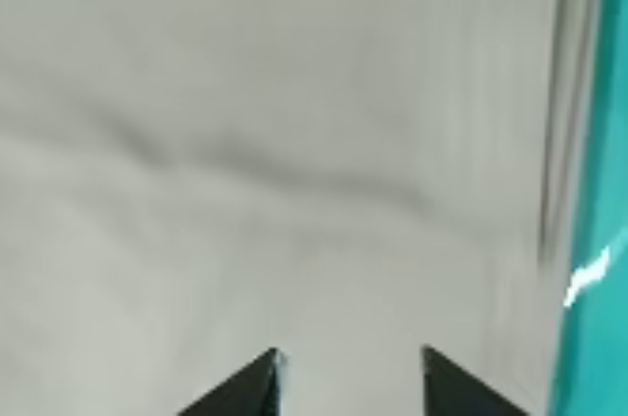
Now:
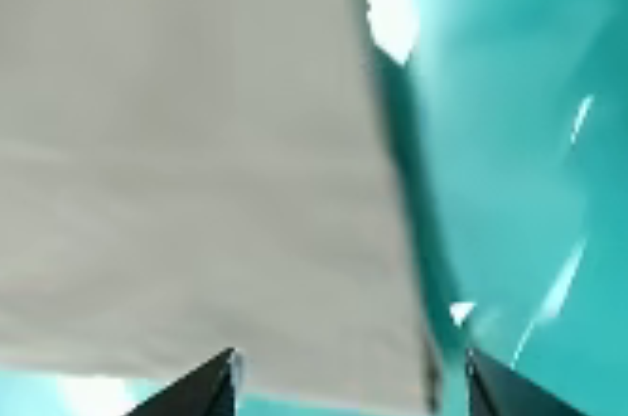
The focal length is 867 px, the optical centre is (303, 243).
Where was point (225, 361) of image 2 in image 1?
on the gripper
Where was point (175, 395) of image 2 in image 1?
on the gripper
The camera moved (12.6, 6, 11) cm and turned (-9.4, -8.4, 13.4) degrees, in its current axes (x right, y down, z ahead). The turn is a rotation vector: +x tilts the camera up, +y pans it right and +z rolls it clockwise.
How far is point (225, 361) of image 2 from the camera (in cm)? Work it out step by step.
In image 1: it moves with the camera, so can't triangulate
Estimated depth ≈ 15.9 cm
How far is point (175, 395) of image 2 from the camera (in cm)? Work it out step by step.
In image 1: it moves with the camera, so can't triangulate
Estimated depth ≈ 14.0 cm
